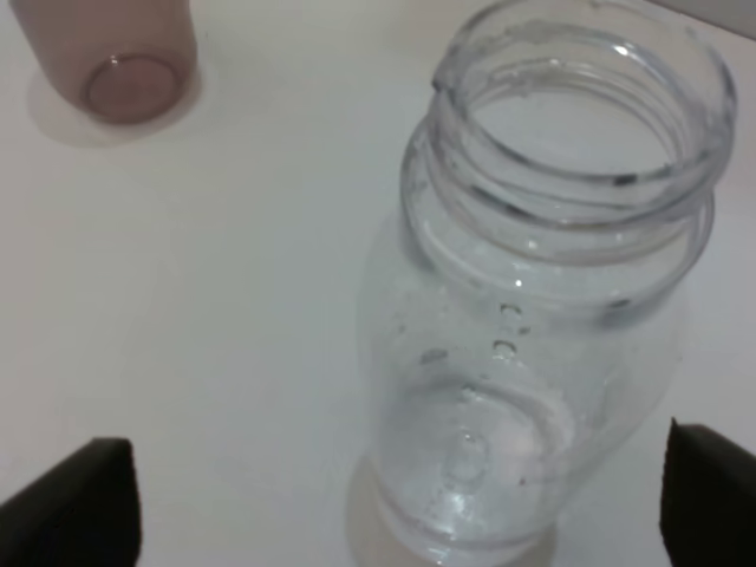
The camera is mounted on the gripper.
Input: In the direction the gripper is pointing, how far off is the bottle @ (538, 307)?
Output: ~14.5 cm
Input: How far is the bottle @ (538, 307) laterally from where the fingertips are?
Output: Right 5.7 cm
